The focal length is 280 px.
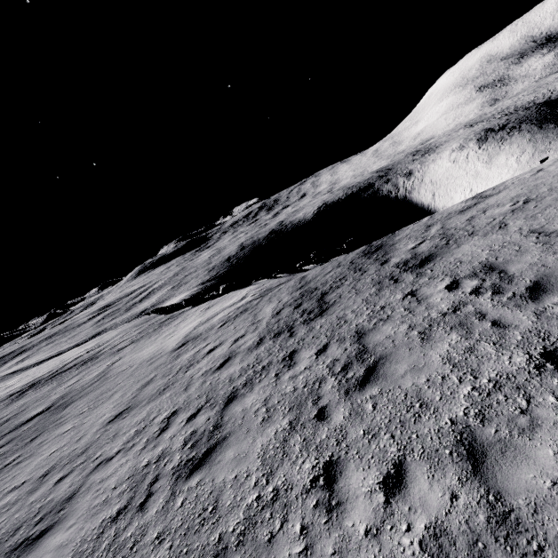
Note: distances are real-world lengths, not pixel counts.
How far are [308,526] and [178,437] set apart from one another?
184 inches

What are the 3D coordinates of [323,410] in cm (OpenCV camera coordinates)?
(94, 278, 594)

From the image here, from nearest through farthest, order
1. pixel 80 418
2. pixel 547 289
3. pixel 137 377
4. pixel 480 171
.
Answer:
pixel 547 289 → pixel 80 418 → pixel 137 377 → pixel 480 171

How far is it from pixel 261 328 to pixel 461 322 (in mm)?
7275

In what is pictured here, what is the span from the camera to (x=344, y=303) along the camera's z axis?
10.3m

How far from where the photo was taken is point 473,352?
218 inches

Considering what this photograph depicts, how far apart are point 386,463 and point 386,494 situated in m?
0.46

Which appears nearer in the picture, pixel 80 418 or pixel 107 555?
pixel 107 555

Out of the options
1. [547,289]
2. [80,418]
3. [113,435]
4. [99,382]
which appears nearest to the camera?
[547,289]

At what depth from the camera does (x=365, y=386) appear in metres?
6.02

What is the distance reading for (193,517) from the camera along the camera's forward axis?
16.5 feet

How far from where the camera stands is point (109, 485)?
696cm

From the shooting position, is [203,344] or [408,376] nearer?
[408,376]

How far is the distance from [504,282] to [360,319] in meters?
3.69

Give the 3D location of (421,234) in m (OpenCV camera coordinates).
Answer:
(6.66, -2.07, 13.32)

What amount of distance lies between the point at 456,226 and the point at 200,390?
1200 cm

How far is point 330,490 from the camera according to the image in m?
4.37

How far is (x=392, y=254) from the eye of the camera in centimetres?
1256

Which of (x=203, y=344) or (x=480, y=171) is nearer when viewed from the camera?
(x=203, y=344)

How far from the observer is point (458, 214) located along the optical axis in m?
13.5

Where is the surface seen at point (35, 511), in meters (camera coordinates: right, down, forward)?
(-6.21, 5.95, 7.21)

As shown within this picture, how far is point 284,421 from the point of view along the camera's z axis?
6.18m

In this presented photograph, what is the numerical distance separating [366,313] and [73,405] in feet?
47.3
